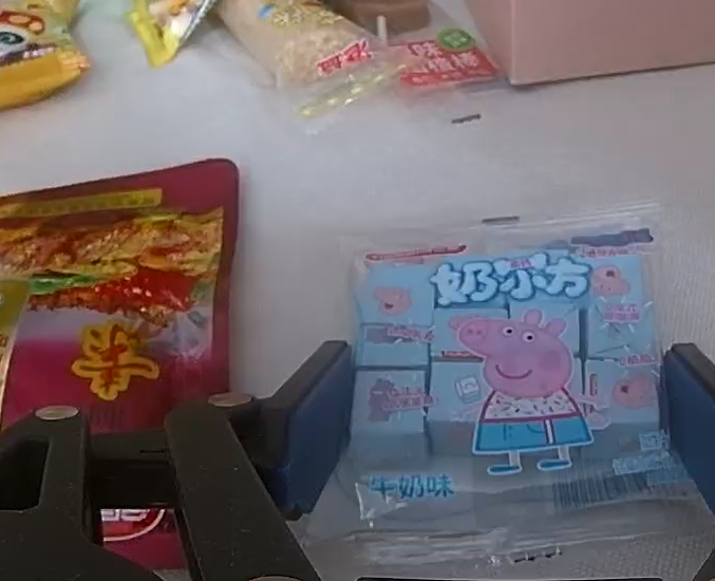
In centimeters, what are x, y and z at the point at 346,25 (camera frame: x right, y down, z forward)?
(-0.5, -8.6, 25.1)

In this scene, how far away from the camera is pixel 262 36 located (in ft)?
0.863

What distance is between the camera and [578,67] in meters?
0.246

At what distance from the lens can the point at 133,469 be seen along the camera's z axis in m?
0.094

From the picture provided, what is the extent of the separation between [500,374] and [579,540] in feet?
0.117

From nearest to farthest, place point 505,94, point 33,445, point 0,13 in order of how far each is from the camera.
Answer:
point 33,445
point 505,94
point 0,13

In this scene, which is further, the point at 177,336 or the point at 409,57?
the point at 409,57

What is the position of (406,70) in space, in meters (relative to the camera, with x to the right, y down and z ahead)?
(0.015, -0.073, 0.256)

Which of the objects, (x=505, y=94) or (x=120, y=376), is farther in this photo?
(x=505, y=94)

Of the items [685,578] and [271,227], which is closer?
[685,578]

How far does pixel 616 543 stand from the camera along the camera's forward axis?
133mm

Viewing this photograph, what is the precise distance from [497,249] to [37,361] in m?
0.104

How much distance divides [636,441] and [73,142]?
20.3 centimetres

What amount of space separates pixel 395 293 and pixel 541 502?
5.5 centimetres

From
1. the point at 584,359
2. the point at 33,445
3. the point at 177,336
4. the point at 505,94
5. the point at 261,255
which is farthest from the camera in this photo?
the point at 505,94

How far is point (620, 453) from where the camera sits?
0.451 feet

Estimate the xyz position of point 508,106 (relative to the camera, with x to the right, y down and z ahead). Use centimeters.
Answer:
(4.7, -5.8, 24.3)

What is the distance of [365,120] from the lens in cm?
24.4

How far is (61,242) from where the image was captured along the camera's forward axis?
19.7cm

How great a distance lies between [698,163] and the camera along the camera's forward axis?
0.694ft

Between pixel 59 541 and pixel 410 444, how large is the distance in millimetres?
79

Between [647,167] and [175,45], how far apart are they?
180 mm

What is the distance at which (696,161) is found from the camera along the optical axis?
21.2 centimetres
